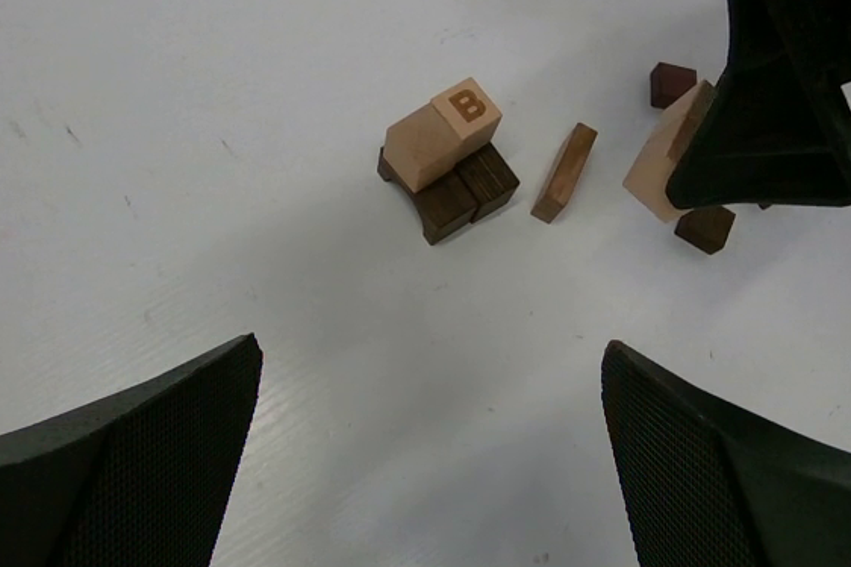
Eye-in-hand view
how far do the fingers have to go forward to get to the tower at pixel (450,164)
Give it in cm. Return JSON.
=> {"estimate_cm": 18.2}
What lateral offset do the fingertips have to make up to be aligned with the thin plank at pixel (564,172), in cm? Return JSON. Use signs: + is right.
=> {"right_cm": 7.3}
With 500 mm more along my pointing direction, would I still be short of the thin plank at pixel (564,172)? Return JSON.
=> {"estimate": false}
